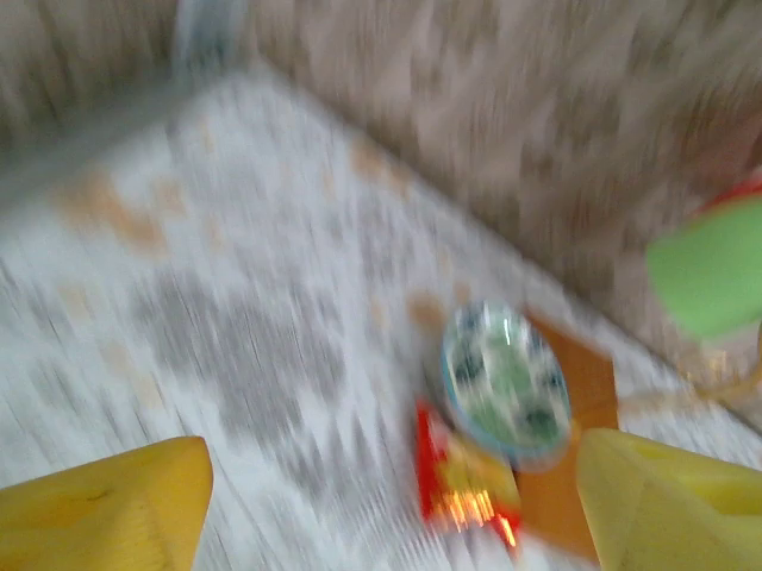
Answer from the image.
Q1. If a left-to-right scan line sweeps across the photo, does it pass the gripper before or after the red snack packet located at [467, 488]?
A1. before

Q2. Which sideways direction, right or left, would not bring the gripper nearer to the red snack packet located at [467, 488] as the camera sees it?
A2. left

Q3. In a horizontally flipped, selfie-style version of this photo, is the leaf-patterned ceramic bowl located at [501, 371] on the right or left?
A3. left

